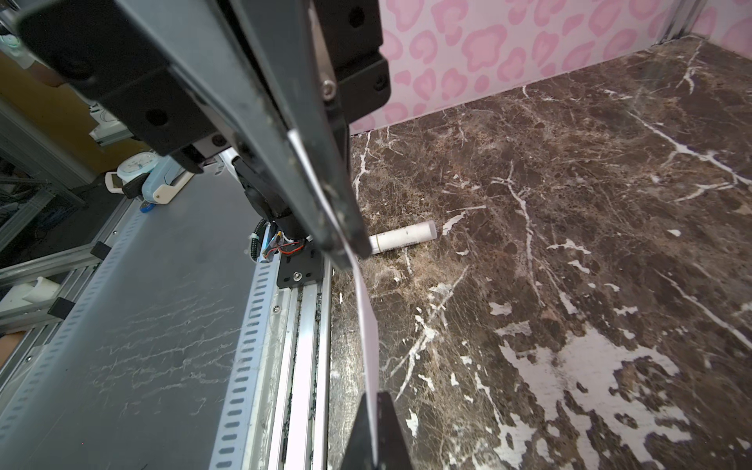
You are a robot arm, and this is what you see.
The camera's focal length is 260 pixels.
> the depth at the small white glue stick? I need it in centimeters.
Approx. 35.9 centimetres.
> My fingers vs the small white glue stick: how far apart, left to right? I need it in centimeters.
6.9 centimetres to the right.
